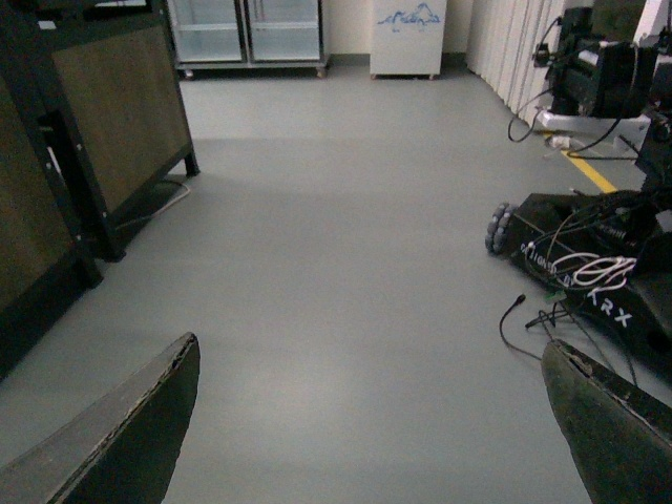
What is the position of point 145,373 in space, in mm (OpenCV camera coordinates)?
(-37, 23, 81)

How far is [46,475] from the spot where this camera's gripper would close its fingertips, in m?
0.07

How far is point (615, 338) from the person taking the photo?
0.90m

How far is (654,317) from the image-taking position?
0.78m

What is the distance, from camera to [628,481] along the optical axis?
0.07 metres

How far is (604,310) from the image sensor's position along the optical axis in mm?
870

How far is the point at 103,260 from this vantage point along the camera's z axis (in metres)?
1.23

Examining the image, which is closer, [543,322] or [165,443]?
[165,443]

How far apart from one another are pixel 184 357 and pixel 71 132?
119.6cm

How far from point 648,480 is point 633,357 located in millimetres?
965

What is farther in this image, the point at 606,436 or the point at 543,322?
the point at 543,322

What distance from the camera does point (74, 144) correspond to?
105.6 centimetres

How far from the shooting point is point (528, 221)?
3.517 feet

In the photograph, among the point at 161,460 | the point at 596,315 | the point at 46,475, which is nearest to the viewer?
the point at 46,475

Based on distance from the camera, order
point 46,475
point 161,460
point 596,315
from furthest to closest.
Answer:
point 596,315
point 161,460
point 46,475

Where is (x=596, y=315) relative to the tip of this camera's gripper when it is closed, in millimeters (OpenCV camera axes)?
(550, 103, 787)

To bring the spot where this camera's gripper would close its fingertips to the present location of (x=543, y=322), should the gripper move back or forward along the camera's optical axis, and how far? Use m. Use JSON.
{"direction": "forward", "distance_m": 0.853}

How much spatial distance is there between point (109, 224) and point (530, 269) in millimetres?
1147

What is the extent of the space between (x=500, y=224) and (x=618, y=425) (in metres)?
1.16

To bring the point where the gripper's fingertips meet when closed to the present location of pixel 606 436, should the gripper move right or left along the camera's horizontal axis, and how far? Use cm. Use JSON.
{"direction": "right", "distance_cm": 4.4}

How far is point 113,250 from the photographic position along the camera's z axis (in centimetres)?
121.6

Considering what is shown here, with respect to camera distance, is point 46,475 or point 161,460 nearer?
point 46,475

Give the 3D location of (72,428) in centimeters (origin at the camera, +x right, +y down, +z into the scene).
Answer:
(-4.3, 2.8, 6.8)

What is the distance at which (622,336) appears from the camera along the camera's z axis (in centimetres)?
85.3

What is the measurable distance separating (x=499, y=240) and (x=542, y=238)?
18.1 cm

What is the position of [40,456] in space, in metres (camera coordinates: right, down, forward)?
(-0.045, 0.030, 0.063)
